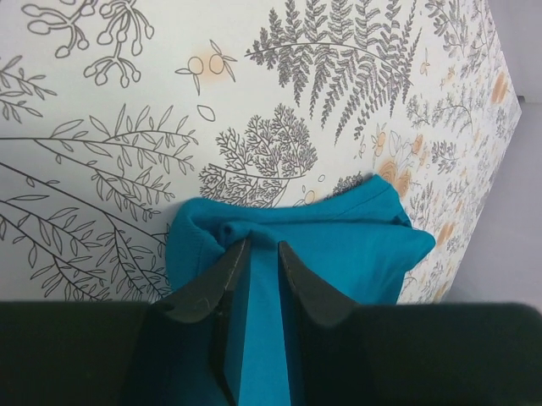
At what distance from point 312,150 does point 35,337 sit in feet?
0.525

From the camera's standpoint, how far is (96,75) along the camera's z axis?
3.64 inches

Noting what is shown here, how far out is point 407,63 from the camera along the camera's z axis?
223mm

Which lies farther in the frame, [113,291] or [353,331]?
[113,291]

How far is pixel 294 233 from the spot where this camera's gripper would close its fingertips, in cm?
3.8

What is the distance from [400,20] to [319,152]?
0.325 feet

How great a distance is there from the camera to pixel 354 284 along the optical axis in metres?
0.242

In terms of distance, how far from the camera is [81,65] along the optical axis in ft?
0.293

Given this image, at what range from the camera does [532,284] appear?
61.5 cm

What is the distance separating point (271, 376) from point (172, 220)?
0.402 feet

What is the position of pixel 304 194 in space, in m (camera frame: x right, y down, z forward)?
(0.022, -0.007, 0.185)

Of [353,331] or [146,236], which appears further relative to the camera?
[146,236]

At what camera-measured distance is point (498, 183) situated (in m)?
0.649

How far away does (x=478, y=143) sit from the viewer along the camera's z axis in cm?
44.4

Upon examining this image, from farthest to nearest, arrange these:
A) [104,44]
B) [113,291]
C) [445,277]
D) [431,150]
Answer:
[445,277] > [431,150] > [113,291] > [104,44]

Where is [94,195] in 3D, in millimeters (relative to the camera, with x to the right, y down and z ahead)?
(-53, -3, 103)

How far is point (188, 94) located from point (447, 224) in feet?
1.499

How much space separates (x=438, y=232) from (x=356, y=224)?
273 millimetres

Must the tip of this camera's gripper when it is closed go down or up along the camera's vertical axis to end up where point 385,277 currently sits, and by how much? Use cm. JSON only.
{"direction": "down", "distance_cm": 4.2}

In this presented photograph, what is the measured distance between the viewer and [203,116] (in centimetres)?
12.2

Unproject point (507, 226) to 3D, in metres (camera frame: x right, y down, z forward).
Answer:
(0.475, 0.039, 0.640)

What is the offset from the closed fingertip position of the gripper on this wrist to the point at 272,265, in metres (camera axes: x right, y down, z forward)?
(0.005, 0.012, 0.018)

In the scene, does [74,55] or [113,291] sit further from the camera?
[113,291]

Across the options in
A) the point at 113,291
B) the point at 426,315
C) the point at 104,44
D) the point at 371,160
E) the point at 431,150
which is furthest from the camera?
the point at 431,150

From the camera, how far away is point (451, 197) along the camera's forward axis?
1.417ft

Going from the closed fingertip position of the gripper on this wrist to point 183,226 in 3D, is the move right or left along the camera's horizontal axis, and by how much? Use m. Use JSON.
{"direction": "left", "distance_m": 0.030}
